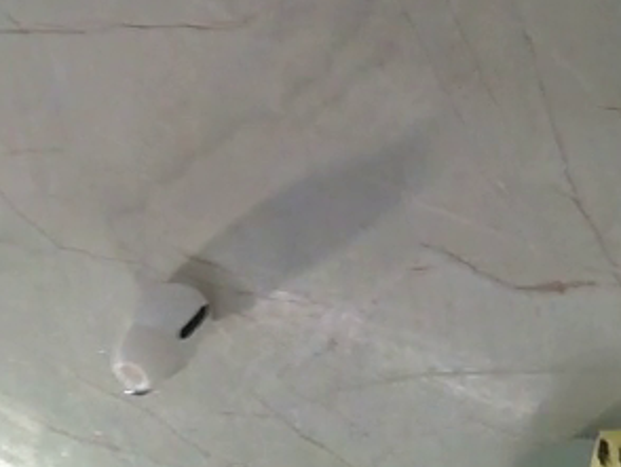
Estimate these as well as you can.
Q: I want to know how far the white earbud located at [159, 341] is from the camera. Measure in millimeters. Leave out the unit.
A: 166
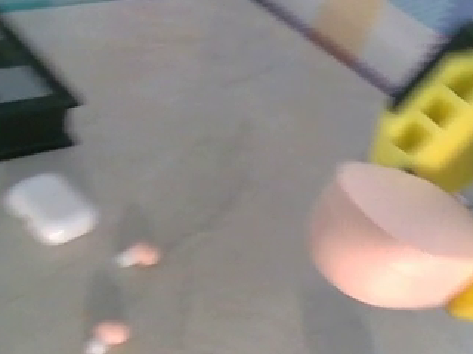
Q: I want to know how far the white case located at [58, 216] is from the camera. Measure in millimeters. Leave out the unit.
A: 391
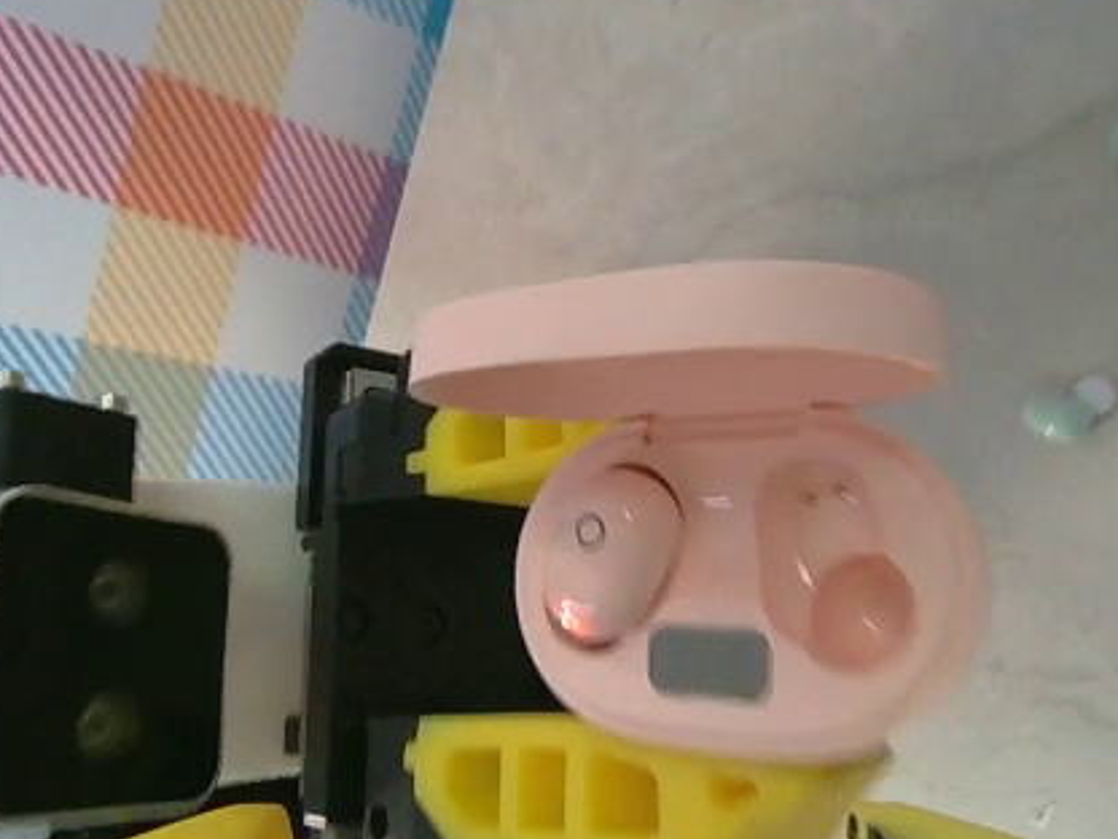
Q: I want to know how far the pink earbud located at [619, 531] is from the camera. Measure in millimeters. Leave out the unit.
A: 128
